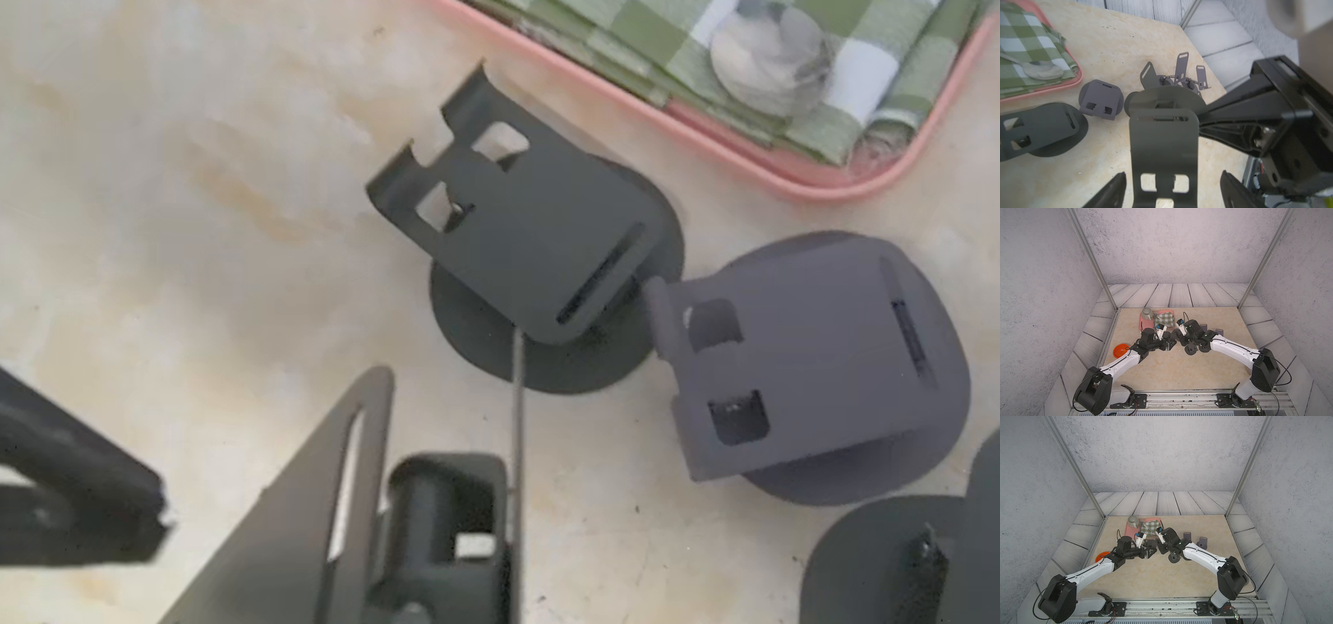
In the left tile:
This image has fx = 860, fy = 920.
what depth is the spot at pixel (599, 382) at
It's roughly 27.6 centimeters from the lens.
what depth is the spot at pixel (623, 93) at
It's roughly 29.5 centimeters from the lens.
what depth is the spot at pixel (294, 135) at
It's roughly 32.3 centimeters from the lens.
